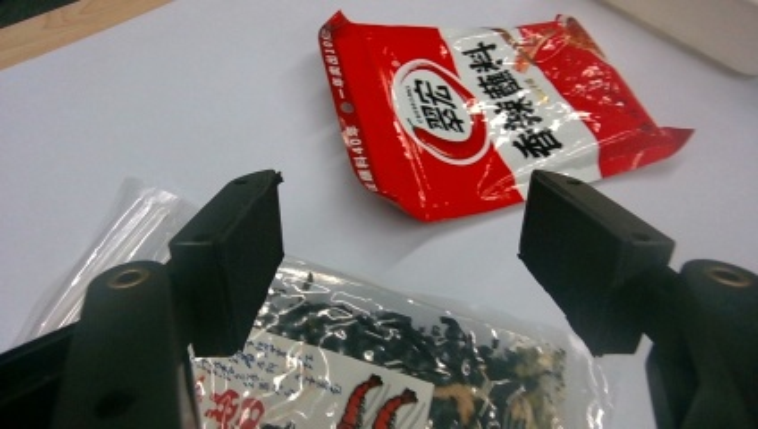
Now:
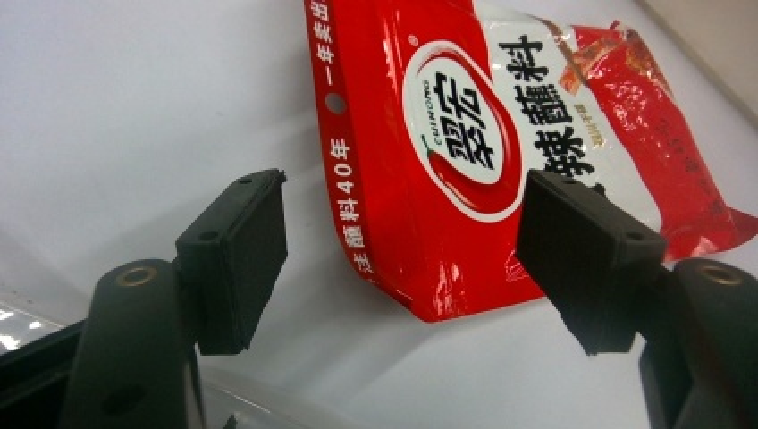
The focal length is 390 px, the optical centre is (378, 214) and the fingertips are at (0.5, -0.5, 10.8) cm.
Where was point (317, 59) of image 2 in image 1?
[333, 86]
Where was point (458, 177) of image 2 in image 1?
[436, 140]
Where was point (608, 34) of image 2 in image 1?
[549, 25]
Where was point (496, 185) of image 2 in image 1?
[466, 141]
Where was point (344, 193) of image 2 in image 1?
[357, 153]
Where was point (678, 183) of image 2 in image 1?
[611, 116]
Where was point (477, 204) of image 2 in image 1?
[452, 154]
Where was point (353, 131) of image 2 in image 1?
[360, 120]
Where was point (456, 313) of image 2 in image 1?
[443, 216]
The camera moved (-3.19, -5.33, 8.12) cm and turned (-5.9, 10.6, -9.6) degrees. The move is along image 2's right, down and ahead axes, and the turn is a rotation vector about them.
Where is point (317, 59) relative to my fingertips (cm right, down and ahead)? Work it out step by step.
Same point in image 1: (333, 86)
Lens distortion: small
Without the rotation = (333, 86) rotated by (5.9, -10.6, 9.6) degrees = (282, 22)
Disparity in y = 22 − 59 = -37 px
Pixels from centre = 22 − 214 = -192 px
Depth = (focal length × move down − pixels from centre × move ahead) ÷ disparity = (390 × (-5.33) − (-192) × 8.12) ÷ (-37) = (-2078.7 − (-1559.04)) ÷ (-37) = -519.66 ÷ (-37) = 14.0 cm
Right of the camera = (x − centre x) × depth ÷ focal length = (317 − 378) × 14.0 ÷ 390 = -2.2 cm
Down from the camera = (y − centre y) × depth ÷ focal length = (59 − 214) × 14.0 ÷ 390 = -5.6 cm
From the fingertips = (right, down, depth) − fingertips = (-2.2, -5.6, 14.0) − (0.5, -0.5, 10.8) = (-2.7, -5.1, 3.2) cm
Is that point where the fingertips would close? no
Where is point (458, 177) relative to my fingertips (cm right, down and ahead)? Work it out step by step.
Same point in image 1: (436, 140)
Lens distortion: small
Without the rotation = (436, 140) rotated by (5.9, -10.6, 9.6) degrees = (379, 104)
Disparity in x = 379 − 458 = -79 px
Pixels from centre = 379 − 378 = 1 px
Depth = (focal length × move right − pixels from centre × move ahead) ÷ disparity = (390 × (-3.19) − 1 × 8.12) ÷ (-79) = (-1244.1 − 8.12) ÷ (-79) = -1252.22 ÷ (-79) = 15.9 cm
Right of the camera = (x − centre x) × depth ÷ focal length = (458 − 378) × 15.9 ÷ 390 = 3.3 cm
Down from the camera = (y − centre y) × depth ÷ focal length = (177 − 214) × 15.9 ÷ 390 = -1.5 cm
From the fingertips = (right, down, depth) − fingertips = (3.3, -1.5, 15.9) − (0.5, -0.5, 10.8) = (2.8, -1.0, 5.1) cm
Is that point where the fingertips would close? no
